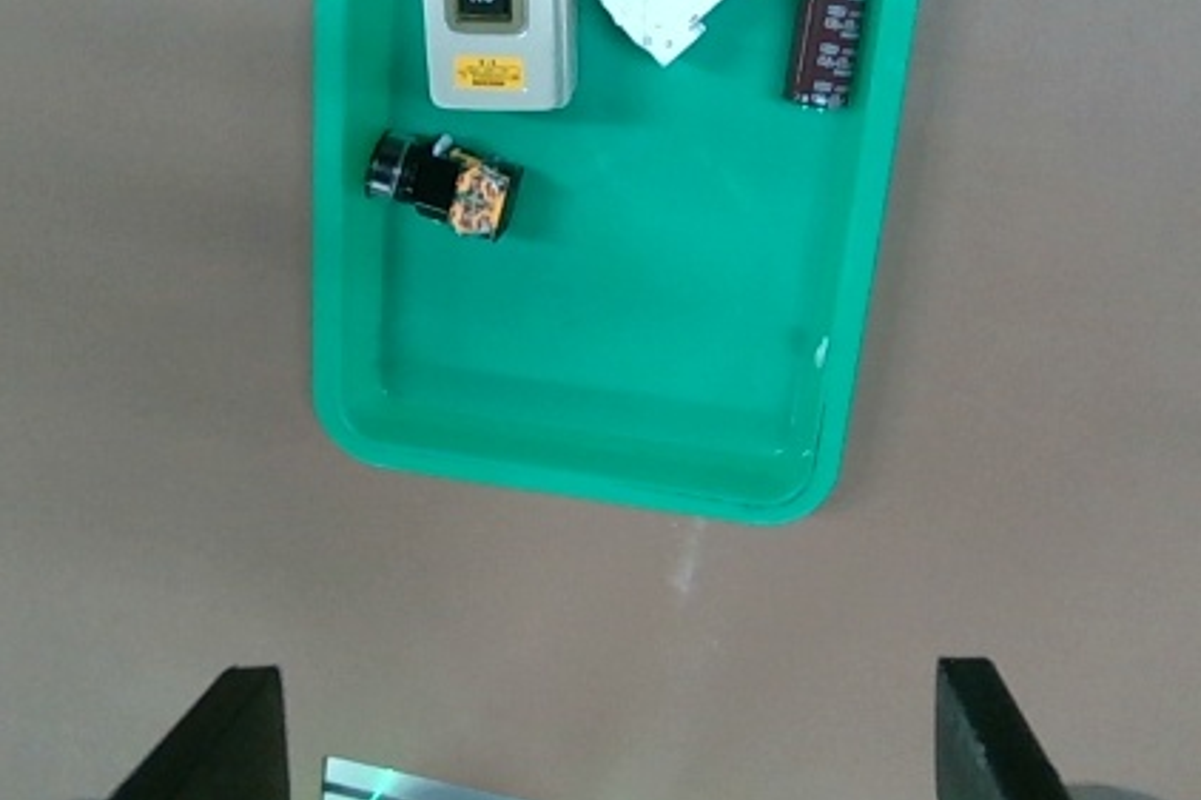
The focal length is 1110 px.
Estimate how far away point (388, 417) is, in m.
0.570
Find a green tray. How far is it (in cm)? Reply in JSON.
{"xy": [621, 337], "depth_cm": 55.6}
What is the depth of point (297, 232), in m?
0.559
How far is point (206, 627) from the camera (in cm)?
64.4
